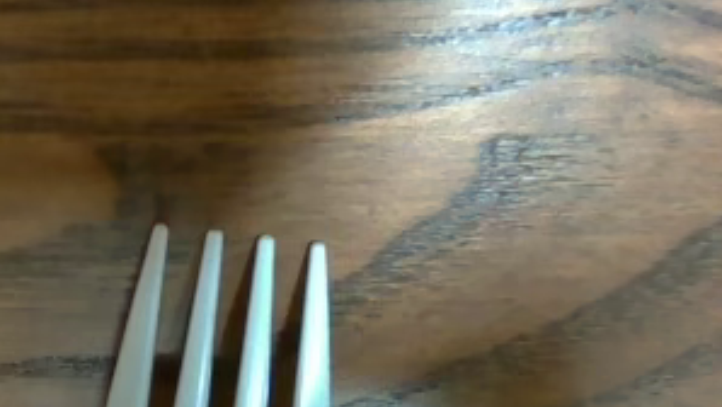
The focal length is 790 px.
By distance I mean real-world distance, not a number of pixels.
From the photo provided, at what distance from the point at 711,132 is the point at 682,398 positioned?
0.099 ft

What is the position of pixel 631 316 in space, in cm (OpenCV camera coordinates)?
(2.8, 1.2, 8.5)

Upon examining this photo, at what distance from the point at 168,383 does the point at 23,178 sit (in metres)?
0.03

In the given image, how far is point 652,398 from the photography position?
0.09m

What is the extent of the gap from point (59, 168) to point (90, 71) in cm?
1.0

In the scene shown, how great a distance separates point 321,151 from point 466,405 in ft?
0.11

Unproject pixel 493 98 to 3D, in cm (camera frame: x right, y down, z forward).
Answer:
(1.2, -0.9, 7.6)

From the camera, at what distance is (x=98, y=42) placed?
6.9 centimetres

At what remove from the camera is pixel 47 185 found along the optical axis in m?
0.07

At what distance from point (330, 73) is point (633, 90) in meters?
0.03

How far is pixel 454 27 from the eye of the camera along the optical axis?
73 mm

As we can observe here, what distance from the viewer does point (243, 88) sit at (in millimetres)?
72

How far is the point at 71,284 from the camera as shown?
0.254ft

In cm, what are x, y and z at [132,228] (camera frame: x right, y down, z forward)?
(-2.3, 0.2, 7.6)

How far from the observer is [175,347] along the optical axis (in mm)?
81

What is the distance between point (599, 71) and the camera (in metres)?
0.08

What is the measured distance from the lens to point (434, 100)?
0.246ft
